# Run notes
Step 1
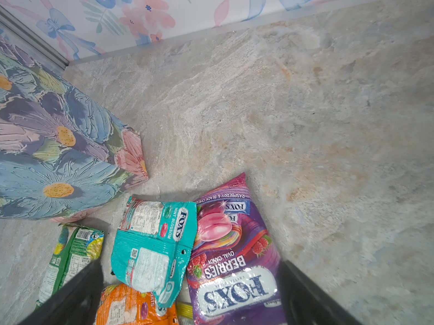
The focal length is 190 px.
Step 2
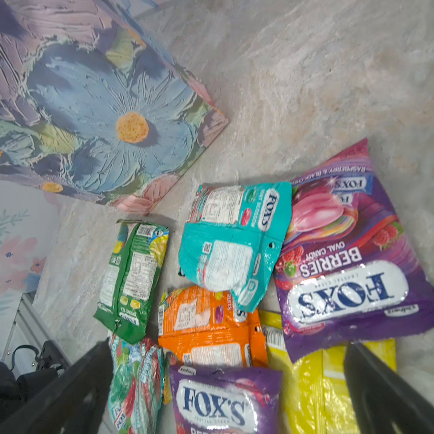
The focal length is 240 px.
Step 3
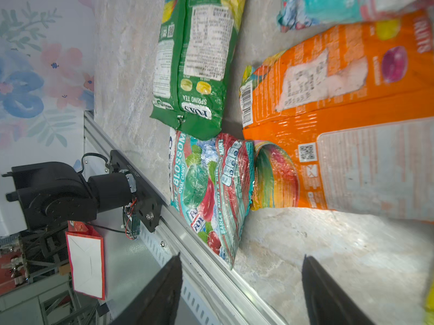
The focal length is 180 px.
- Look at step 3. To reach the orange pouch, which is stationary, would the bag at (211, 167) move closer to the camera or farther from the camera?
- closer
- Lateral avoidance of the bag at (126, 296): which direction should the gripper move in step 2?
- right
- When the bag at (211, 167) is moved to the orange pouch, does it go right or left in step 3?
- right
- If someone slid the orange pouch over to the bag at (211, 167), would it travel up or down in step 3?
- down
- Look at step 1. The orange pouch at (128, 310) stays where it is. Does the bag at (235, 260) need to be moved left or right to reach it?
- left
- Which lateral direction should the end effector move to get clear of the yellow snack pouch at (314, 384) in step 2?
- left
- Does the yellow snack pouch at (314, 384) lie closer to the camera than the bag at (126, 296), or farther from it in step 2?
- closer
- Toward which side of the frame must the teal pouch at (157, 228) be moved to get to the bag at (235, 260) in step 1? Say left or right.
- right
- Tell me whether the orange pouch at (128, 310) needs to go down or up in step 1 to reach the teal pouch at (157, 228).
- up
